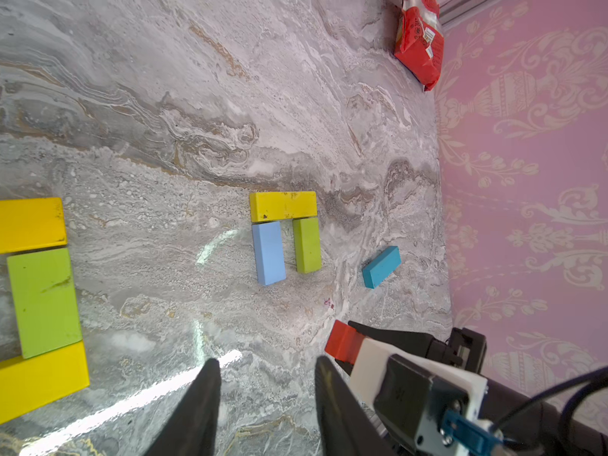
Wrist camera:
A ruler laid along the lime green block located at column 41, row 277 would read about 6.0 cm.
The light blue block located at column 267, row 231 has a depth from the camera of 27.0 cm.
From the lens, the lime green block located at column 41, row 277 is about 16.2 cm away.
